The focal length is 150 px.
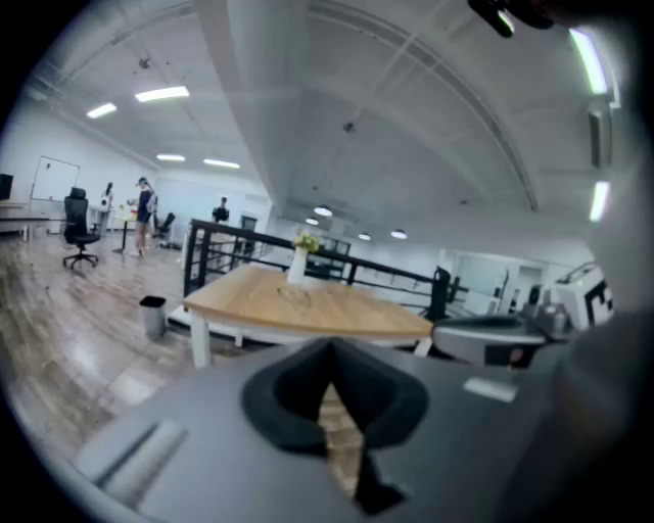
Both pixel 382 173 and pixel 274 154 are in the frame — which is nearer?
pixel 274 154

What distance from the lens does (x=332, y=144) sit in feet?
9.841

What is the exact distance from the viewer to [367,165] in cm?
356.0

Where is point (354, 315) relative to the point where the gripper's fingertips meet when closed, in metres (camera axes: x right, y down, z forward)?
(0.115, 0.205, 0.595)

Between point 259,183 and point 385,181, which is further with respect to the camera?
point 259,183

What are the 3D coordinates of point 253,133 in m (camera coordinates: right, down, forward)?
(-0.896, -1.546, 1.431)

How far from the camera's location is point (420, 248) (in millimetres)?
6285

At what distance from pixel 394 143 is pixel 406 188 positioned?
183.2 centimetres

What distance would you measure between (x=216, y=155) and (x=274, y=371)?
5984 mm

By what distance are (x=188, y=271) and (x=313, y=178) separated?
176.88 inches

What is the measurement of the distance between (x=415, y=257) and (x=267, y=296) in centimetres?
704.6

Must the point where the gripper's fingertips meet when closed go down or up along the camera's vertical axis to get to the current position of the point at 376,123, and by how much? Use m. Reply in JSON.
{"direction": "up", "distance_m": 2.566}

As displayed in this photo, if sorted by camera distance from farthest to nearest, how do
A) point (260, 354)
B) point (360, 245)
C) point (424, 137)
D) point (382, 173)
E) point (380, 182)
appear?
point (360, 245) → point (380, 182) → point (382, 173) → point (424, 137) → point (260, 354)

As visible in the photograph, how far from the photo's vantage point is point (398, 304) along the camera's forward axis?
108.4 cm

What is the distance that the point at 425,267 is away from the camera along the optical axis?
582.7cm

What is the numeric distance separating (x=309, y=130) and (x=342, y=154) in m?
1.030

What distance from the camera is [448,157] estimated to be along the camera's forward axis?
94.95 inches

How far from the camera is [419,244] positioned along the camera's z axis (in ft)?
21.120

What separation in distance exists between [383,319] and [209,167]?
6.451 meters

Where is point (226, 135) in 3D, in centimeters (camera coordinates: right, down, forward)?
(-259.6, -321.4, 283.2)

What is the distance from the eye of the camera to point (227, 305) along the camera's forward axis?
1.510 ft

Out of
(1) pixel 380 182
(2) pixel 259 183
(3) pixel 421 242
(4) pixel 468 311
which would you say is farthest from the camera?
(3) pixel 421 242

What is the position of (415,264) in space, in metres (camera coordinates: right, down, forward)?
(3.823, 0.128, 6.237)

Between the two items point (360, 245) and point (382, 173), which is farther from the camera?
point (360, 245)

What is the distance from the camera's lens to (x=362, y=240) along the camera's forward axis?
315.55 inches

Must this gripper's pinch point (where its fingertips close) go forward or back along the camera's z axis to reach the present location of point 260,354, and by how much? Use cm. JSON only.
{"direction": "back", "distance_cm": 4.0}

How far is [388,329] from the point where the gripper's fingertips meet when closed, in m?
0.615
